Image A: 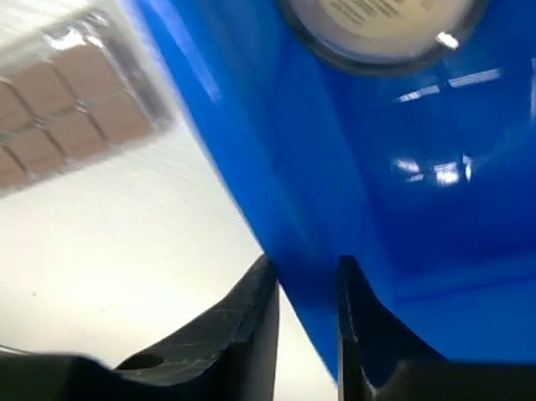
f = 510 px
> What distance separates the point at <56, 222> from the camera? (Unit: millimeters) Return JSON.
{"estimate_mm": 254}
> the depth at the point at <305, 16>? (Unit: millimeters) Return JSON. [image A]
{"estimate_mm": 146}
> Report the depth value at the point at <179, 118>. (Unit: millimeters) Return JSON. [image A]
{"estimate_mm": 209}
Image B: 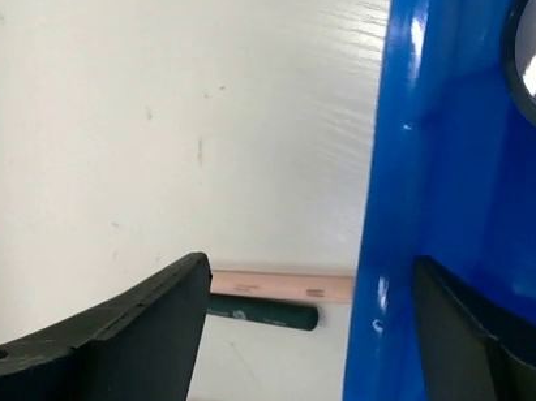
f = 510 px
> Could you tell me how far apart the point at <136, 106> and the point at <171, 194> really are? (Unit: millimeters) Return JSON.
{"estimate_mm": 58}
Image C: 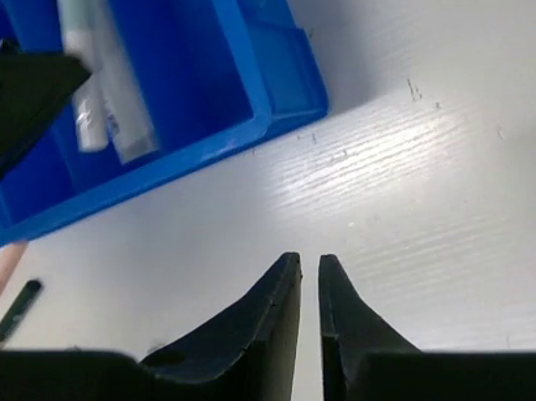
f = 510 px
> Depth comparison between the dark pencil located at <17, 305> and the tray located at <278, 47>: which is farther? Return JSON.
{"estimate": "dark pencil"}
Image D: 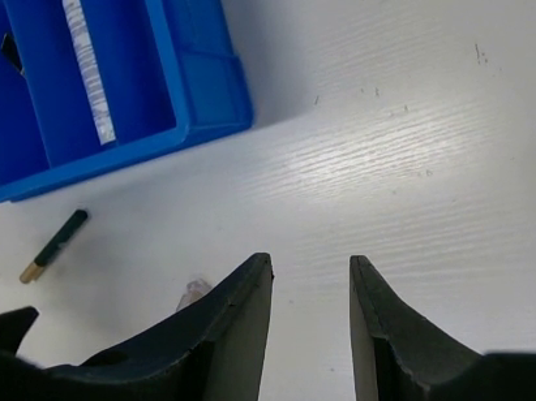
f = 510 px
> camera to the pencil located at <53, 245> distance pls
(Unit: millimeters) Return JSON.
{"estimate_mm": 548}
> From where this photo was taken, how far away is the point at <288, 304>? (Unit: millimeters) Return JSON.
{"estimate_mm": 413}
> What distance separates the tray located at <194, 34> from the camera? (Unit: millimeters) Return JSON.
{"estimate_mm": 354}
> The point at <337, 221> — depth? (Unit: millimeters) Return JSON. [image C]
{"estimate_mm": 329}
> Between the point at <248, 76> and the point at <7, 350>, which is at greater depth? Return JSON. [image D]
{"estimate": "point at <7, 350>"}
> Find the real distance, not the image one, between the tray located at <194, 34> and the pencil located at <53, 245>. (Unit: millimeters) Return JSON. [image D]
{"estimate_mm": 301}
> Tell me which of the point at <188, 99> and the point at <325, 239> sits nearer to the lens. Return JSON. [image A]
{"estimate": "point at <188, 99>"}
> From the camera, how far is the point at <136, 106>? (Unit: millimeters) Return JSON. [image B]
{"estimate_mm": 324}
